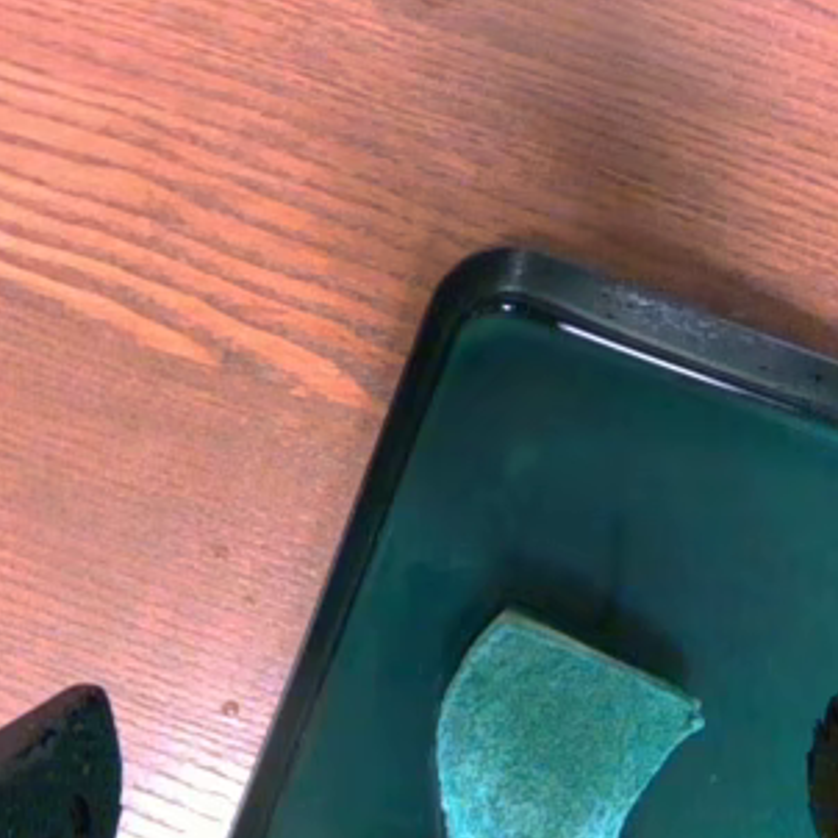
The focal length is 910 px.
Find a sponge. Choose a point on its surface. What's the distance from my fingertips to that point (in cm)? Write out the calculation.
Where the fingertips would meet: pixel (457, 739), depth ≈ 9.5 cm
Sponge: pixel (542, 770), depth ≈ 24.8 cm
Forward = object depth - fingertip depth = 24.8 - 9.5 = 15.3 cm
Right of the fingertips ≈ 2.2 cm
Down from the fingertips ≈ 6.3 cm
Total distance = √(forward² + right² + down²) = √(15.3² + 2.2² + 6.3²) = 16.7 cm
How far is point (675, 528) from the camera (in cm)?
29.3
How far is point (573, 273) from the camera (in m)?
0.286
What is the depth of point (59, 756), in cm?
8.2
